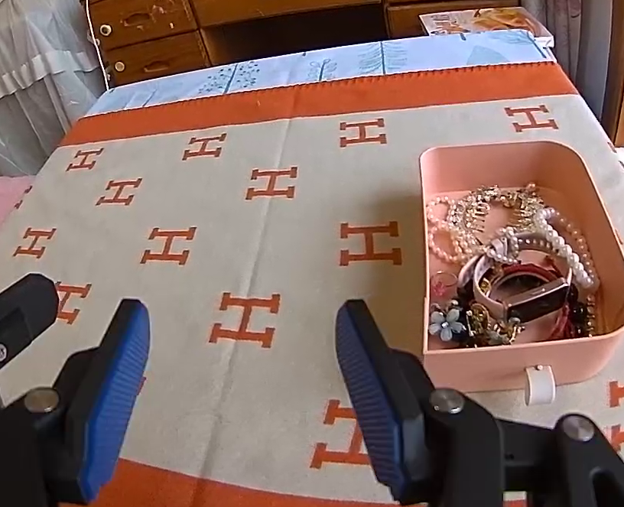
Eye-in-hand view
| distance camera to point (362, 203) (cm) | 38.8 |
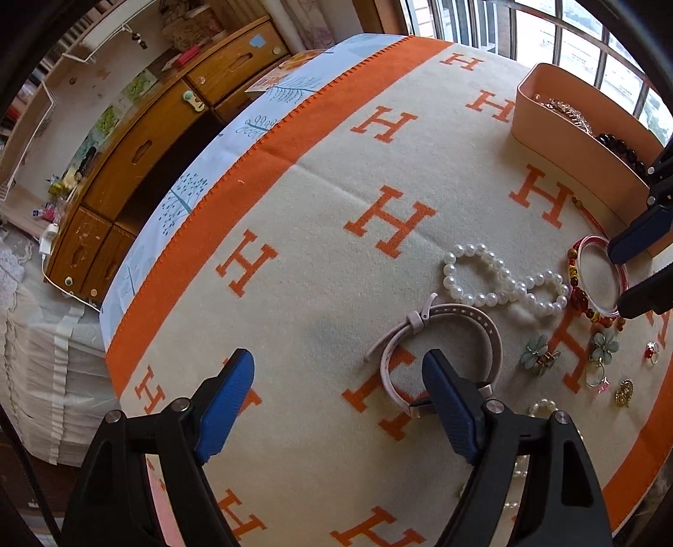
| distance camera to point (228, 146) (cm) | 27.1 |
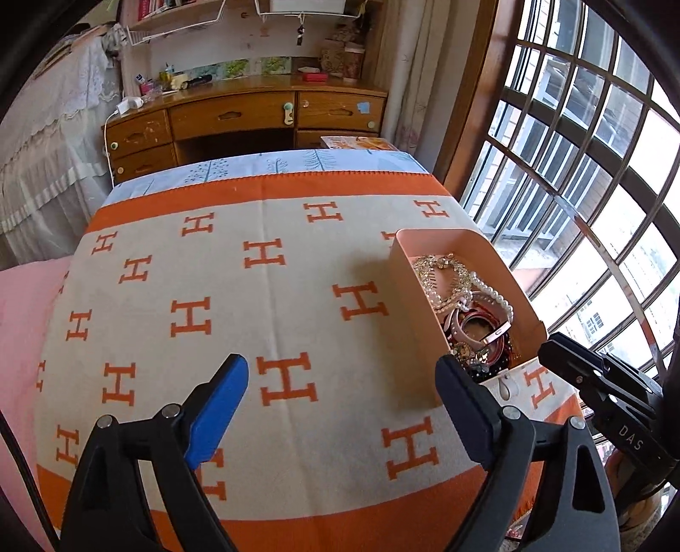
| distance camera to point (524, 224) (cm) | 127.3 |
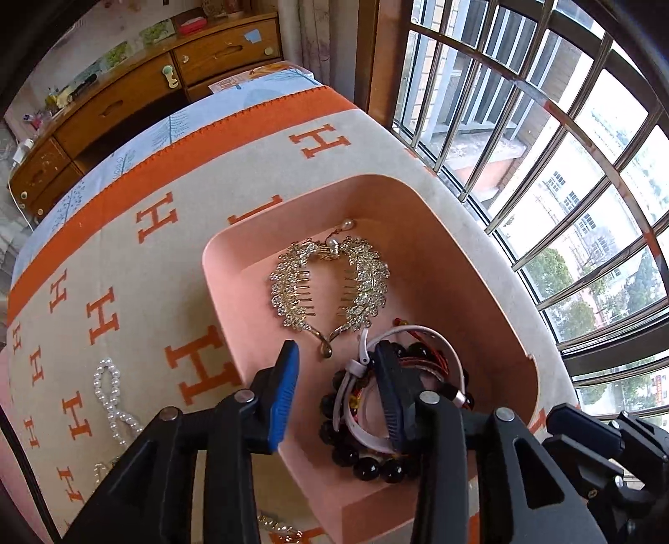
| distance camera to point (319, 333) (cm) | 14.9 |
